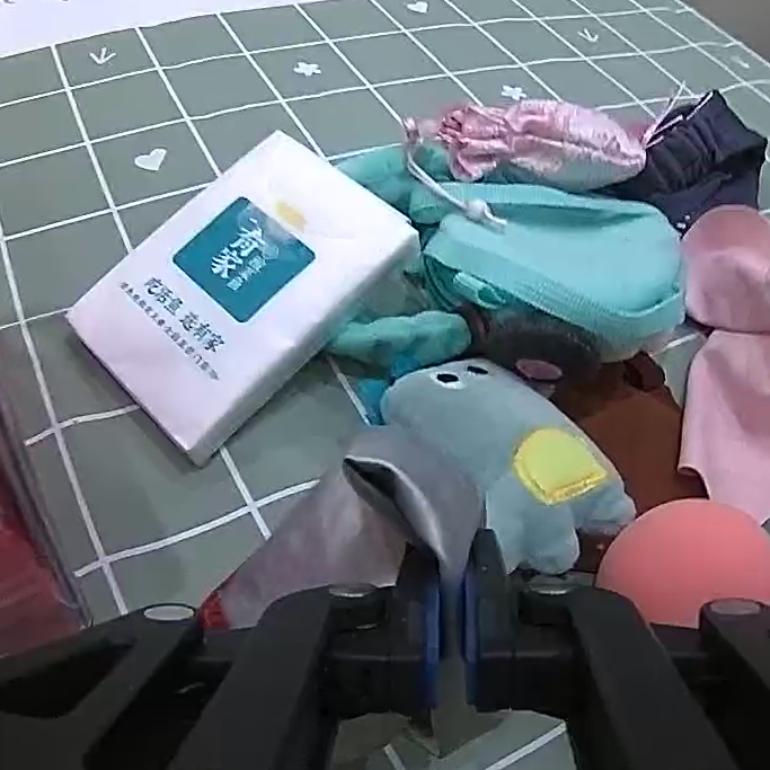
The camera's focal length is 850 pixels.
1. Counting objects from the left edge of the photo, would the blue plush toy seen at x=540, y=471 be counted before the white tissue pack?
No
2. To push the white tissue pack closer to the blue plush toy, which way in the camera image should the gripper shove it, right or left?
Right
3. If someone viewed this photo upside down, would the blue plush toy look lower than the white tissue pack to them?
No
